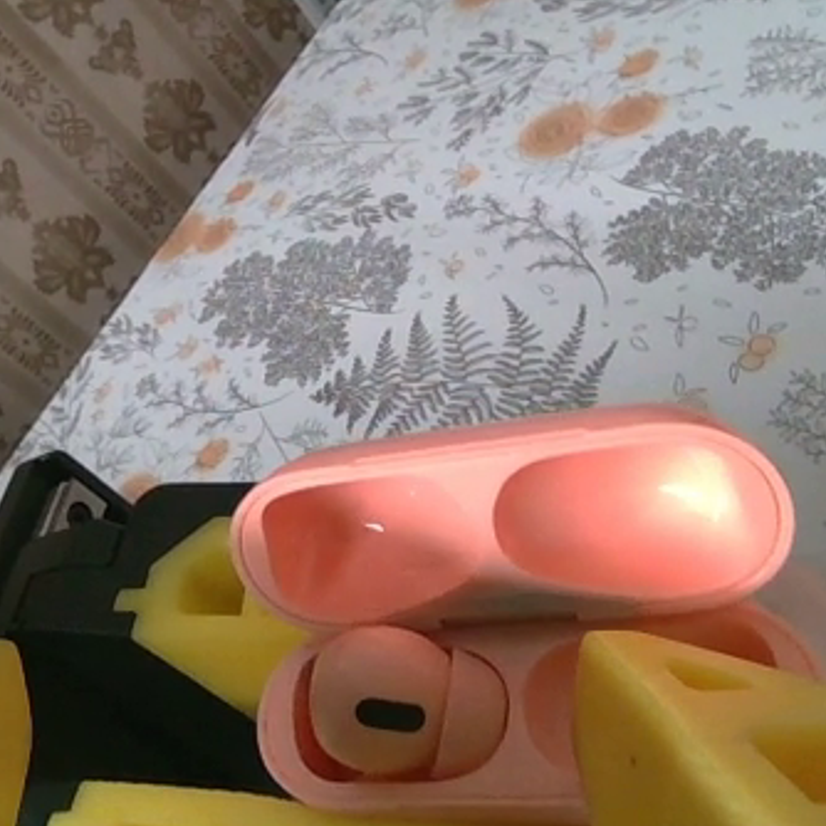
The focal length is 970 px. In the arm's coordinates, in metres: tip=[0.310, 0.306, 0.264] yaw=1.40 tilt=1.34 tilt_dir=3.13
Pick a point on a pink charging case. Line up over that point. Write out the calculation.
Pink charging case: at (481, 772)
Going straight down, the gripper lands at: (366, 726)
Offset right in the image ≈ 0.008 m
Offset up in the image ≈ -0.005 m
Image right, in the arm's axes = (cos(yaw), sin(yaw)) = (cos(1.40), sin(1.40)) = (0.170, 0.985)
Image up, in the arm's axes = (-sin(yaw), cos(yaw)) = (-0.985, 0.170)
Move = offset right · image right + offset up · image up = 0.008 · (0.170, 0.985) + (-0.005) · (-0.985, 0.170) = (0.006, 0.007) m
Goal = tip + move = (0.310, 0.306) + (0.006, 0.007) = (0.316, 0.313) m
Length of the move = √(0.006² + 0.007²) = 0.009 m
Lined up to begin with (within 0.02 m)? 0.009 < 0.02, so yes
